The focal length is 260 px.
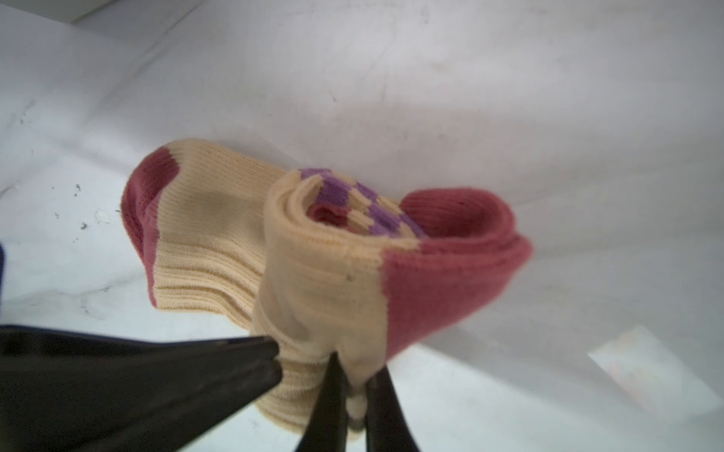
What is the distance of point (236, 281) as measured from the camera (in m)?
0.118

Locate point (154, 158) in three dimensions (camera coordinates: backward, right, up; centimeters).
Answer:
(-10.9, -9.2, 2.8)

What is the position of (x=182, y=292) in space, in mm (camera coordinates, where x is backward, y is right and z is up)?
(-123, -88, -30)

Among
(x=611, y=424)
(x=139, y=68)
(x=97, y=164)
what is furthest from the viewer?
(x=97, y=164)

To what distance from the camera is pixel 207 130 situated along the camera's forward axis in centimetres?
11.3

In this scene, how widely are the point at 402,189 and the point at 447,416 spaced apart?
95mm

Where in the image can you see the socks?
[334, 255]

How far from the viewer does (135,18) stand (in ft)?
0.359

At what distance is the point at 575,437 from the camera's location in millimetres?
100

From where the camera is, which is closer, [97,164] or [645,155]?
[645,155]

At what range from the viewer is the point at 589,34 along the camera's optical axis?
6.9 centimetres

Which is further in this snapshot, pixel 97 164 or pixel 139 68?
pixel 97 164

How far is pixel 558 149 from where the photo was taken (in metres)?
0.078

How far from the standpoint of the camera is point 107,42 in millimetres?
118

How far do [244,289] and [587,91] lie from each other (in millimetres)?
141

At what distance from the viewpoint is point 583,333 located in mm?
90

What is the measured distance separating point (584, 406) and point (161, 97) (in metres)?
0.210

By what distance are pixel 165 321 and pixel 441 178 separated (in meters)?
0.182
